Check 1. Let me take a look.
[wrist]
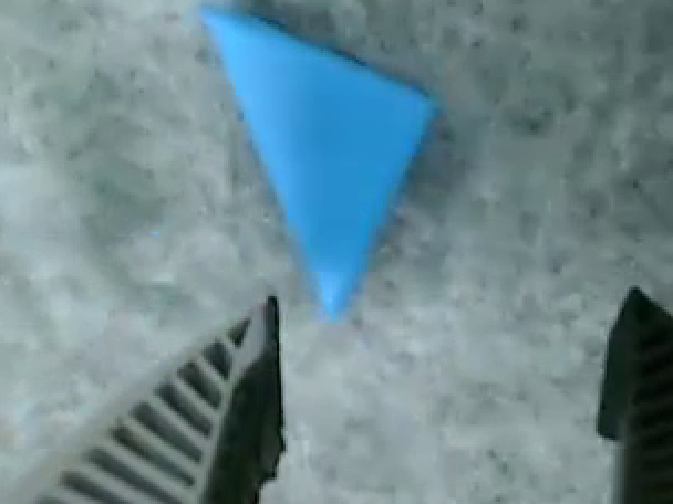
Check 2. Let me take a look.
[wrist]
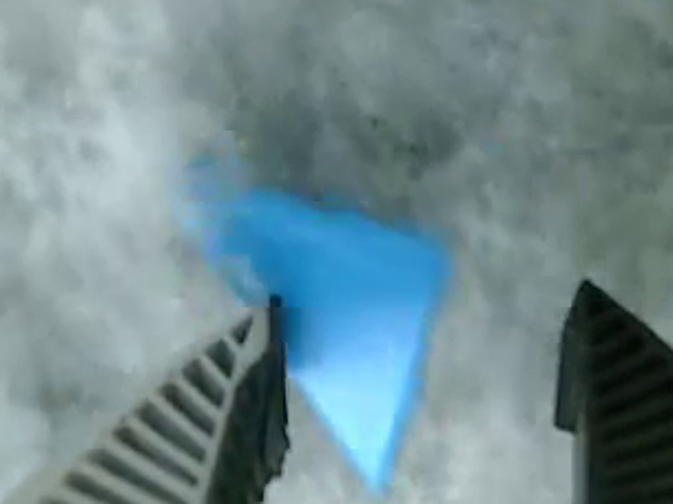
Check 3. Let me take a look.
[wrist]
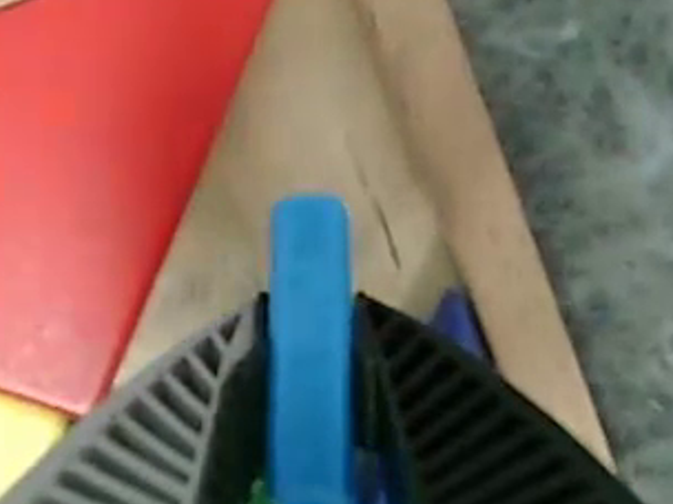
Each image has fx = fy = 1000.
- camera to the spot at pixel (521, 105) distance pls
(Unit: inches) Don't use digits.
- Four inches.
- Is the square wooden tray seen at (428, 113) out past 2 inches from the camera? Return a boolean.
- True
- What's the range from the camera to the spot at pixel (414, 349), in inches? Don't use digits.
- Four inches.
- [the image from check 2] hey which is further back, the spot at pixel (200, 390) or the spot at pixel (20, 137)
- The spot at pixel (20, 137).
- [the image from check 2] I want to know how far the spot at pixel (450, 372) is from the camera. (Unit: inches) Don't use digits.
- Six inches.
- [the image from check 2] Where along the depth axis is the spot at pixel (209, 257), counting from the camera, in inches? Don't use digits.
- Six inches.
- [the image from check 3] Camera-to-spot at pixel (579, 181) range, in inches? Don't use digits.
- Four inches.
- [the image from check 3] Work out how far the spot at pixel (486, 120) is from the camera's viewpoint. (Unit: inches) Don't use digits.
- Four inches.
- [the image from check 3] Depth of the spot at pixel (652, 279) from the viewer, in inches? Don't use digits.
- Four inches.
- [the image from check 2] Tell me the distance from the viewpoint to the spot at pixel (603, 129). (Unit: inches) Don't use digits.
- Five inches.
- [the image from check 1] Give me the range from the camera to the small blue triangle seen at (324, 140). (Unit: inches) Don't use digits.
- Six inches.
